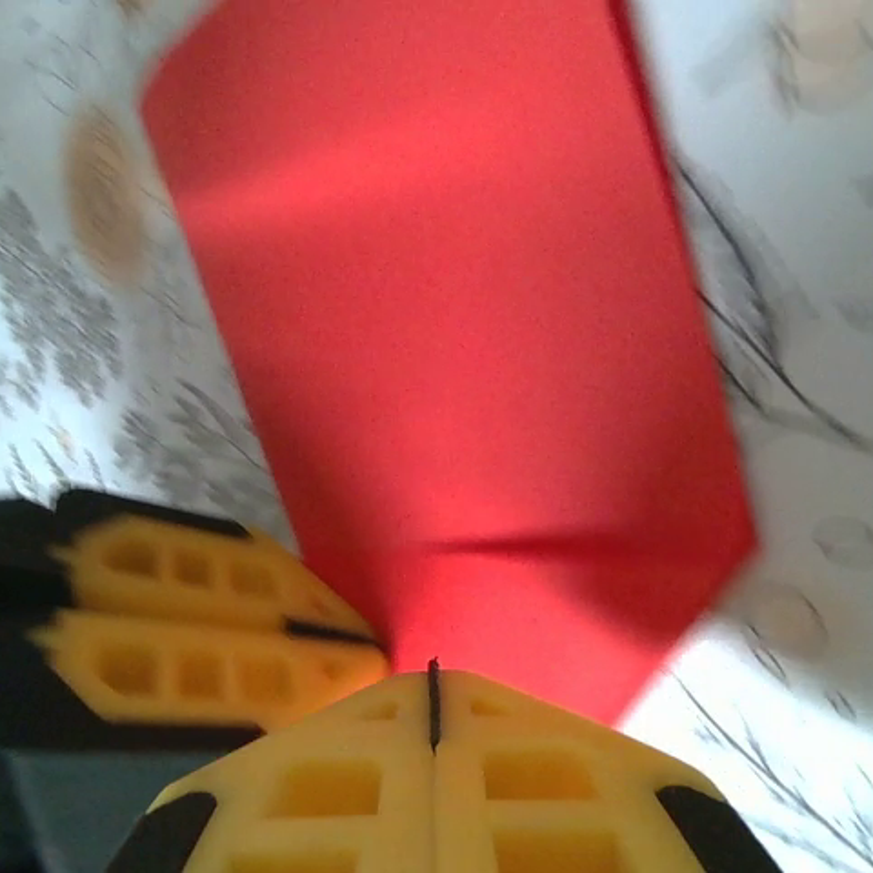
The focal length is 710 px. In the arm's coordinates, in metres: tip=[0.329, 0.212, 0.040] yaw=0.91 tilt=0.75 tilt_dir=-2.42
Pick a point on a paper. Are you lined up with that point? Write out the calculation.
Paper: pixel (439, 310)
Going straight down, the gripper lands at: (555, 614)
Gap right in the picture ≈ -0.023 m
Gap up in the picture ≈ 0.047 m
Picture right, in the arm's axes = (cos(yaw), sin(yaw)) = (cos(0.91), sin(0.91)) = (0.614, 0.790)
Picture up, in the arm's axes = (-sin(yaw), cos(yaw)) = (-0.790, 0.614)
Move = gap right × picture right + gap up × picture up = -0.023 × (0.614, 0.790) + 0.047 × (-0.790, 0.614) = (-0.051, 0.011) m
Goal = tip + move = (0.329, 0.212) + (-0.051, 0.011) = (0.278, 0.223) m
Distance to move = √((-0.051)² + 0.011²) = 0.052 m
Lined up (within 0.02 m)? 0.052 ≥ 0.02, so no
